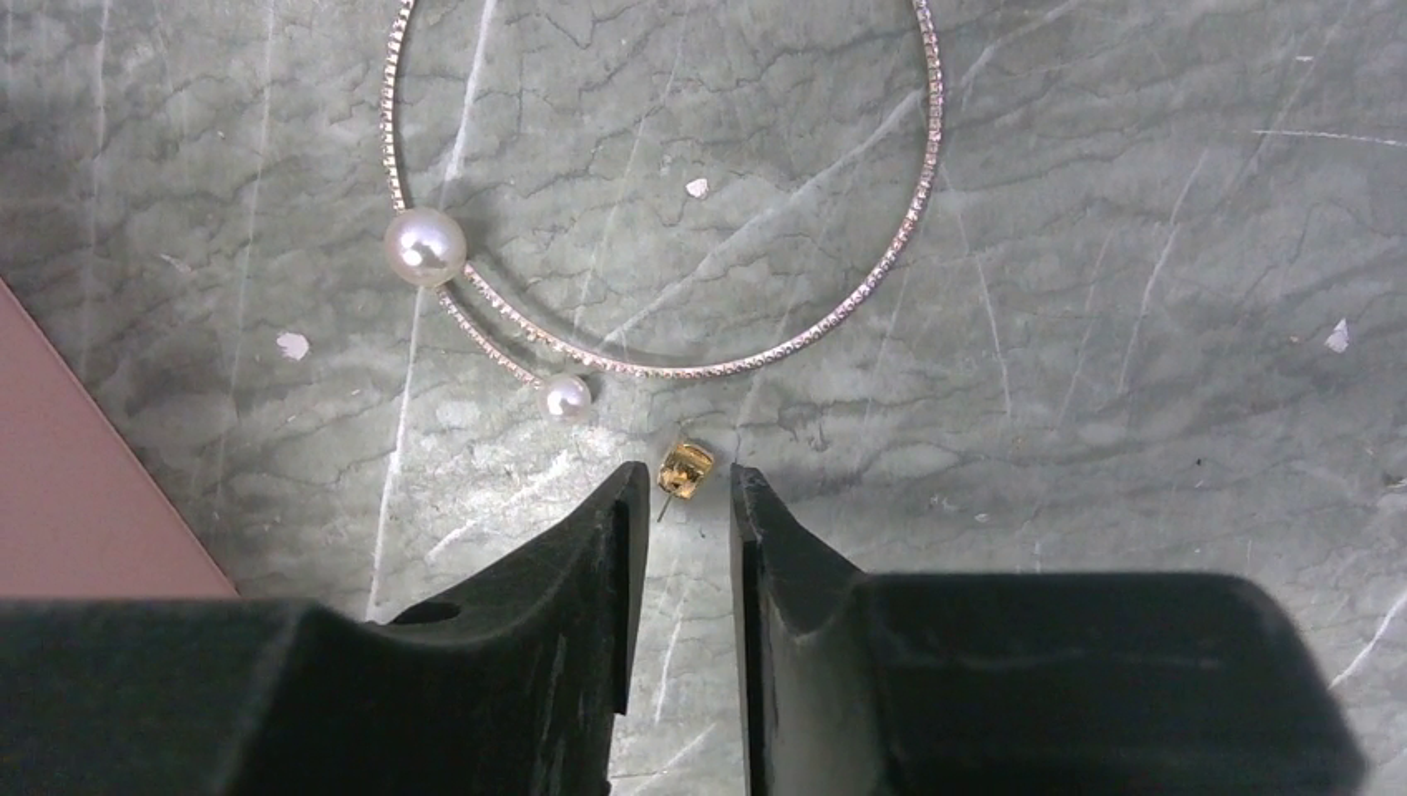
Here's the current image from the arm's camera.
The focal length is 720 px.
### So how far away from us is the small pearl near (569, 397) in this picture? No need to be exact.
About 15cm.

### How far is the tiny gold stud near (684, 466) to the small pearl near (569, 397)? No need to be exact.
~3cm

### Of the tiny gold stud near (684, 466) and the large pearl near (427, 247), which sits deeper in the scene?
Probably the tiny gold stud.

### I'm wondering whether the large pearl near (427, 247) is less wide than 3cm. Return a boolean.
True

